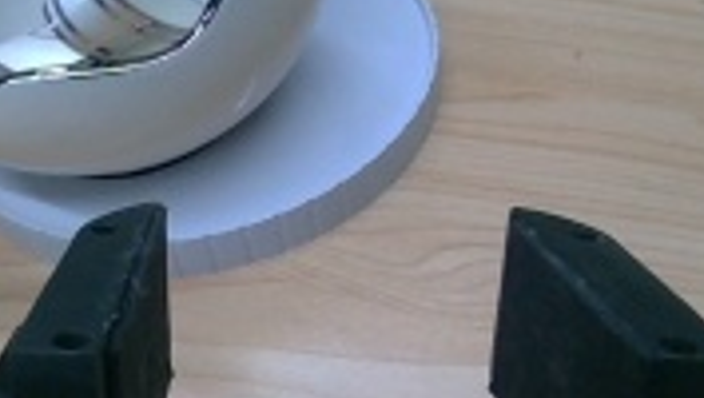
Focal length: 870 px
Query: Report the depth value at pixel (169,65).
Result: about 20.1 centimeters
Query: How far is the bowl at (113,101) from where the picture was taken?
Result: about 20.2 centimeters
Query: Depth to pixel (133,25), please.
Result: about 19.3 centimeters
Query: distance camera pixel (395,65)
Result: about 28.0 centimeters
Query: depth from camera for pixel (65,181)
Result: about 25.7 centimeters
